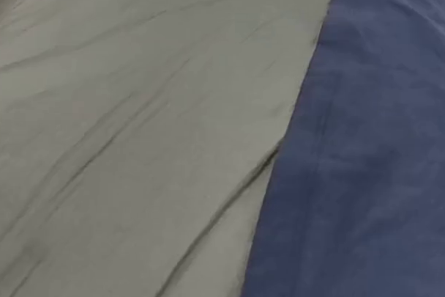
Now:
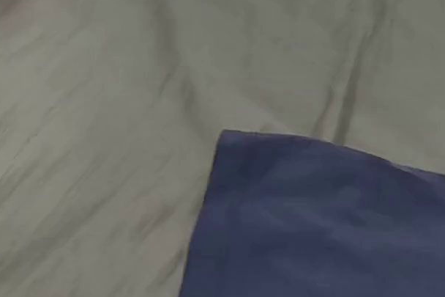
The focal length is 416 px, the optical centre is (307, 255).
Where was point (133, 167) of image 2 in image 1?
out of view
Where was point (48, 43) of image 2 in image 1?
out of view
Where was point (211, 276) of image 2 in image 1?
[332, 28]
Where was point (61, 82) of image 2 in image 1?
out of view
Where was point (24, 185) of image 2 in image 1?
out of view
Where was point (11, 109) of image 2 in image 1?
out of view
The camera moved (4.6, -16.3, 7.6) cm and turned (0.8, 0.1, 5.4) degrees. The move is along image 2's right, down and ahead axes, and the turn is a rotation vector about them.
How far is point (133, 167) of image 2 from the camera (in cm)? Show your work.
Same point in image 1: out of view, so can't triangulate
Estimated depth ≈ 21.4 cm
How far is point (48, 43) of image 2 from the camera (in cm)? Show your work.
Same point in image 1: out of view, so can't triangulate
Estimated depth ≈ 27.6 cm
